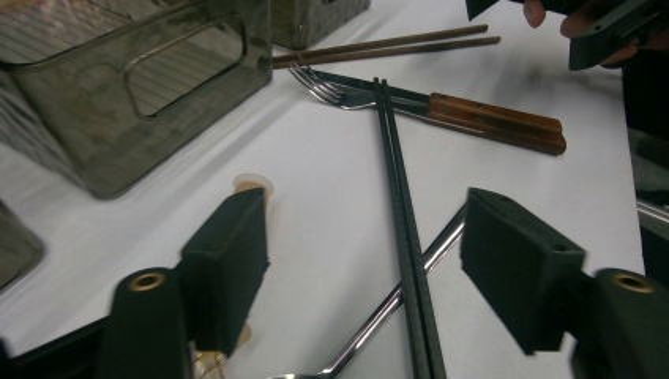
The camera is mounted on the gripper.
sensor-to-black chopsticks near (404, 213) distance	7 inches
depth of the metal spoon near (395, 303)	6 inches
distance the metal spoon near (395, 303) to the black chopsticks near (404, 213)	2 inches
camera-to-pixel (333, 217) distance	7 inches
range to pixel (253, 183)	7 inches
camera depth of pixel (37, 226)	6 inches
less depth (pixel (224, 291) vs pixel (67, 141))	pixel (224, 291)
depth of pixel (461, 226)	7 inches
